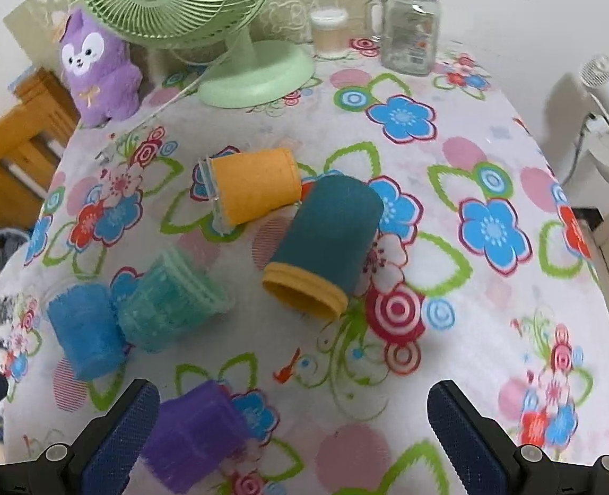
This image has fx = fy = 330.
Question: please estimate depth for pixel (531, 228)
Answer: Somewhere near 27.6 cm.

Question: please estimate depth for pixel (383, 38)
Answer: Somewhere near 38.0 cm.

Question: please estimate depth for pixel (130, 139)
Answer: Somewhere near 42.0 cm.

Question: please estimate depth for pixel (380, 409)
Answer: Somewhere near 22.1 cm.

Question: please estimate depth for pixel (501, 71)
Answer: Somewhere near 51.8 cm.

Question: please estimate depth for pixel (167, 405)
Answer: Somewhere near 20.0 cm.

